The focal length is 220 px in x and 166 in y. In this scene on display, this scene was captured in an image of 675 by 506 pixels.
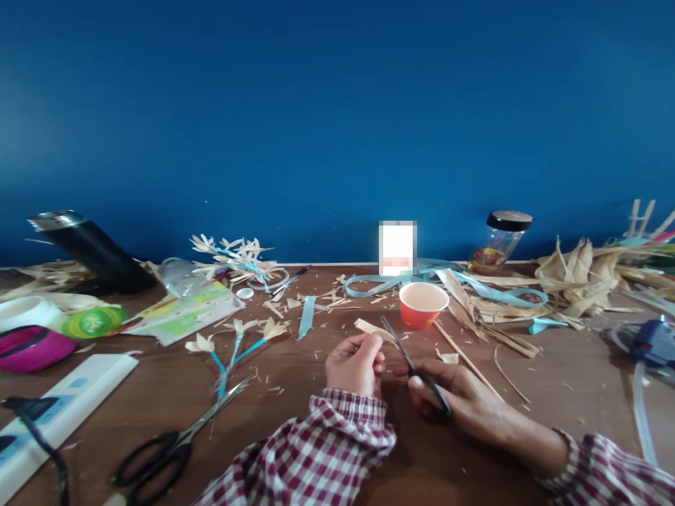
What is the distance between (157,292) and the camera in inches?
19.88

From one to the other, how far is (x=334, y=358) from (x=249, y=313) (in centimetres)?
22.5

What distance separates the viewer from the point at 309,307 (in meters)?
0.42

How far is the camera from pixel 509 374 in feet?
0.92

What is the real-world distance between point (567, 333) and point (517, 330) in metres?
0.08

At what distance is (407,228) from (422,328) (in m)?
0.26

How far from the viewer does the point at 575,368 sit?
10.84 inches

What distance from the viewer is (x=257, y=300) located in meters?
0.46

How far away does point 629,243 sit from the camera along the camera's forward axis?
1.307ft

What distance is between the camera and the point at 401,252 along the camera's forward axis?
1.509 feet

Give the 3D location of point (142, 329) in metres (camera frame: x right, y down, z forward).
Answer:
(-0.325, 0.172, 0.405)

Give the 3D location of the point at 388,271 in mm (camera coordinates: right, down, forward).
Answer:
(111, 52, 464)

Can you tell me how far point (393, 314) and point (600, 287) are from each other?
36.4 cm

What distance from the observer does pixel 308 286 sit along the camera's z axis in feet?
1.59

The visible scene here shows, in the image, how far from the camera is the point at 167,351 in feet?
1.21

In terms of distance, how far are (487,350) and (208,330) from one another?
455 mm

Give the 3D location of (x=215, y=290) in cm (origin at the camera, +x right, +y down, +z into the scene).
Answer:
(-24.8, 10.4, 48.2)

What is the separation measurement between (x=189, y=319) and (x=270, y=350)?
6.82 inches
